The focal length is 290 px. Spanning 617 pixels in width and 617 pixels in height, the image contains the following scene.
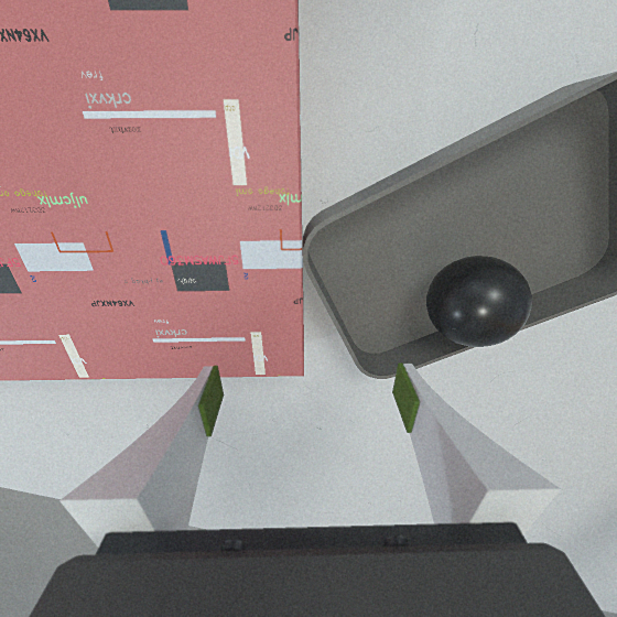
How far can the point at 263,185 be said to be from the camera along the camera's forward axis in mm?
107

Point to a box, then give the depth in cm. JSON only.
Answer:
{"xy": [150, 190], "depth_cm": 10.7}

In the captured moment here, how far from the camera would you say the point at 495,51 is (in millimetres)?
113

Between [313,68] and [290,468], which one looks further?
[290,468]

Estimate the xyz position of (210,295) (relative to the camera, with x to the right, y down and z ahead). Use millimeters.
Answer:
(-43, -6, 127)

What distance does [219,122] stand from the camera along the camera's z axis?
97 millimetres

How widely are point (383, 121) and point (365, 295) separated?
0.081m

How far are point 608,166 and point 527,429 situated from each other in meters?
0.177

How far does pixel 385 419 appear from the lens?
8.17 inches

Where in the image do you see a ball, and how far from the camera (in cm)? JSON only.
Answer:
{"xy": [478, 301], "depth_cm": 11.8}

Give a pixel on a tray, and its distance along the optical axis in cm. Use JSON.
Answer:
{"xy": [469, 209], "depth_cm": 13.8}

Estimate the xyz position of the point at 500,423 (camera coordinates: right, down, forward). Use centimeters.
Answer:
(14.1, 8.4, 21.2)

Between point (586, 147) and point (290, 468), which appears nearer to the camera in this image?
point (586, 147)

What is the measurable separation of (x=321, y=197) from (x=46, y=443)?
263mm

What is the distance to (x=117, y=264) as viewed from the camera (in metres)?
0.120

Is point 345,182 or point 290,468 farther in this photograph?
point 290,468

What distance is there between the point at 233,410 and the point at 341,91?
192 millimetres

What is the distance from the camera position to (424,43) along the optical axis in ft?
0.367

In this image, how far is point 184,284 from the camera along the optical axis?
0.125 meters

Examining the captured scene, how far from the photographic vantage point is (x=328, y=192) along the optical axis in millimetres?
136
